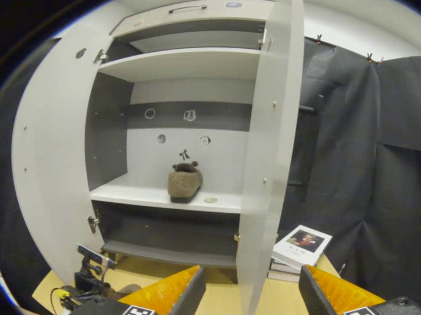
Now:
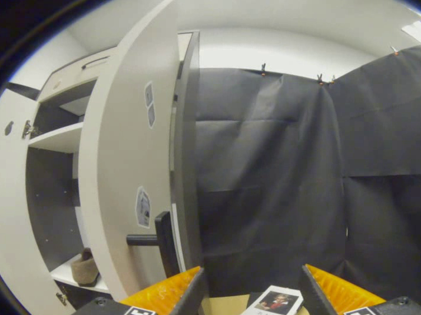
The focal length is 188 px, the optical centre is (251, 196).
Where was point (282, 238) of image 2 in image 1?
[314, 186]
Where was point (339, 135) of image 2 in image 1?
[380, 107]
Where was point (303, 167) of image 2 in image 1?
[344, 126]
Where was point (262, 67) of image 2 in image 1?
[318, 37]
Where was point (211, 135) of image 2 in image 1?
hidden
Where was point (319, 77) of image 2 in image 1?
[369, 55]
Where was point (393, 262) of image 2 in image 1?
[405, 231]
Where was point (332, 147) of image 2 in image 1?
[372, 116]
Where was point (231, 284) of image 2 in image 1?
hidden
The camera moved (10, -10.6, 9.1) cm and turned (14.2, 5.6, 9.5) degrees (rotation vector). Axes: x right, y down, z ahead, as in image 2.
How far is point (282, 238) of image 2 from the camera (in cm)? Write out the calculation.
Match in image 1: (314, 186)
Lens distortion: too large to triangulate
Estimated depth ≈ 95.9 cm
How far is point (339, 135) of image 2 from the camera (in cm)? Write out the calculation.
Match in image 1: (380, 107)
Lens distortion: too large to triangulate
Estimated depth ≈ 93.6 cm
